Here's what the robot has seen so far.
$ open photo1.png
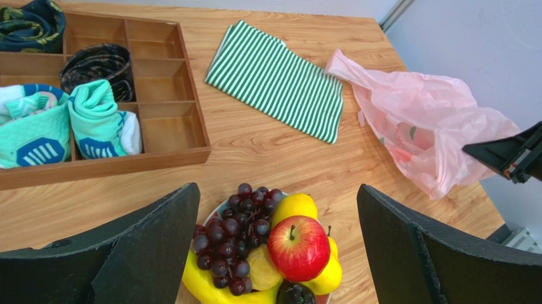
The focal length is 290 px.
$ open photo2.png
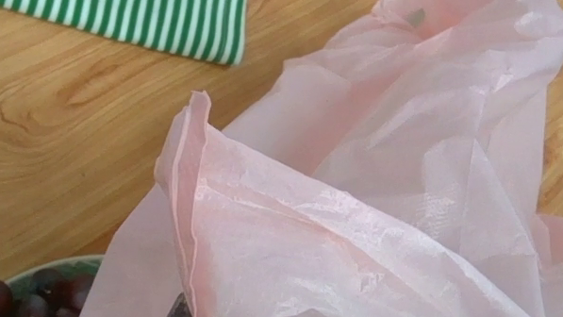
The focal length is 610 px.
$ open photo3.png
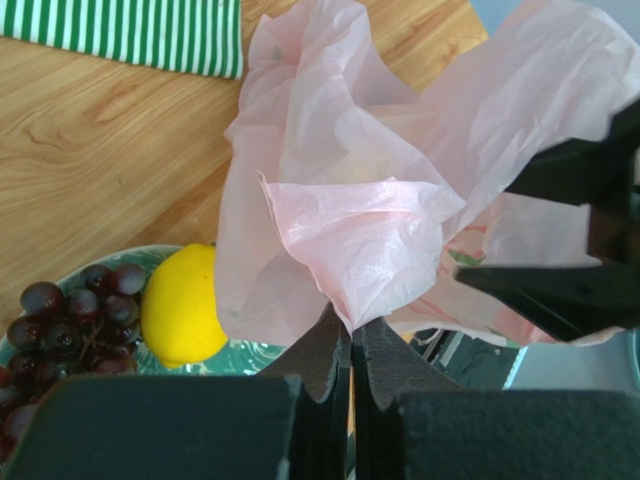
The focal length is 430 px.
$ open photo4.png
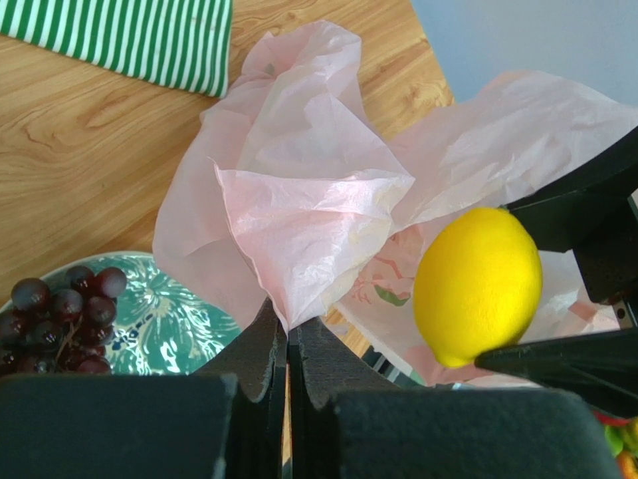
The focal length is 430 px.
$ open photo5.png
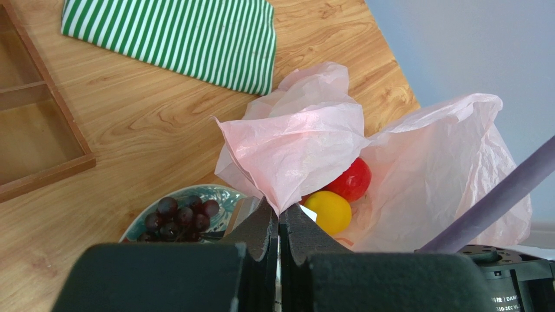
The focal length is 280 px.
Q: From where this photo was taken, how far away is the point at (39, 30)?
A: Around 321 millimetres
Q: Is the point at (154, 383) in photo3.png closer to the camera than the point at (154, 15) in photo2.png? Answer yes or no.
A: Yes
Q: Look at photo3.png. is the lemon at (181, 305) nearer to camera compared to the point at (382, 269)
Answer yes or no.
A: No
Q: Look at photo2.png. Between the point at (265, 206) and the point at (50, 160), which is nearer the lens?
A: The point at (265, 206)
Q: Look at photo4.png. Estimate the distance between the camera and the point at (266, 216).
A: Around 124 millimetres
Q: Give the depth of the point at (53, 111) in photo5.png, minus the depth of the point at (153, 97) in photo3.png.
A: -67 millimetres
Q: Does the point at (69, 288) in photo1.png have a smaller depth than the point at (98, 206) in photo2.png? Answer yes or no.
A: Yes
